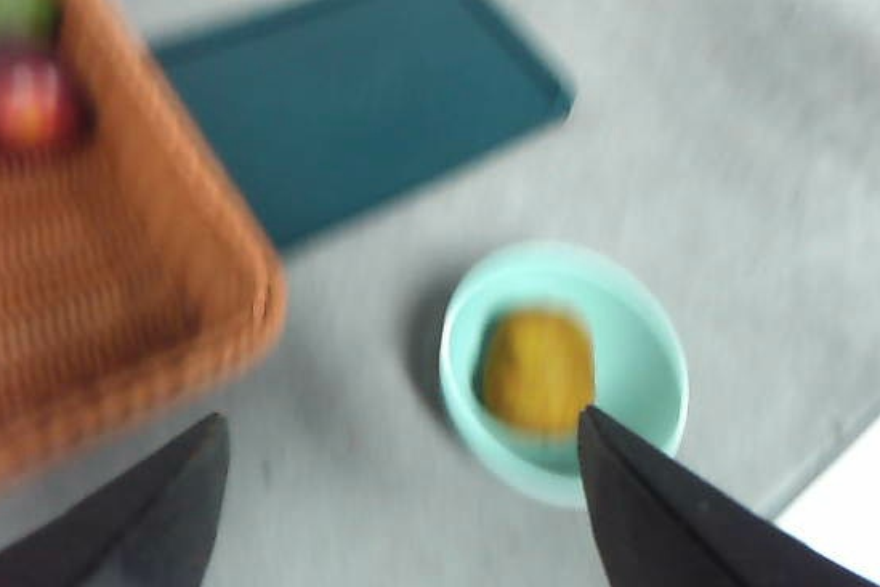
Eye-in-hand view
Q: Compute the distance between the fingertips and the teal-green bowl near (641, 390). Tell me briefly.
A: Something like 27 centimetres.
Q: How far forward is the dark red fruit near (15, 98), measured from the fingertips along where the gripper points? Tell me briefly.
A: 23 centimetres along the approach axis.
Q: Test item: indicate whether the dark red fruit near (15, 98) is located left or right of the gripper. Answer in a sentence.
A: It's left for the dark red fruit near (15, 98).
Q: Estimate the vertical offset, in the gripper's own frame, from the end-effector axis to the dark red fruit near (15, 98). Tell me briefly.
A: Roughly 2 centimetres up.
